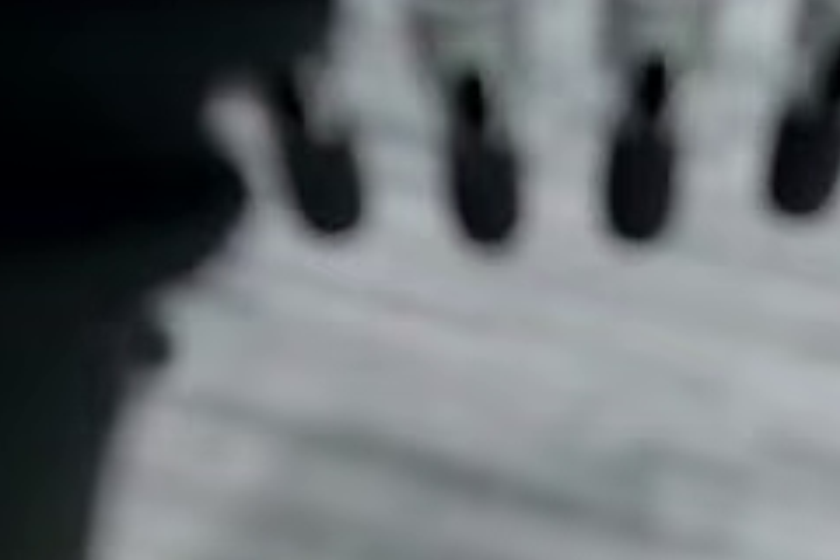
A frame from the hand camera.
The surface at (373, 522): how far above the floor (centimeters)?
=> approximately 0.0 cm
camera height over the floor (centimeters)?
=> approximately 62.1 cm
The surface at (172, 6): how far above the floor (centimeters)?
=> approximately 55.0 cm
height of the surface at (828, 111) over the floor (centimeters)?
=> approximately 48.6 cm
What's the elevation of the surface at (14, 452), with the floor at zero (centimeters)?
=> approximately 52.6 cm
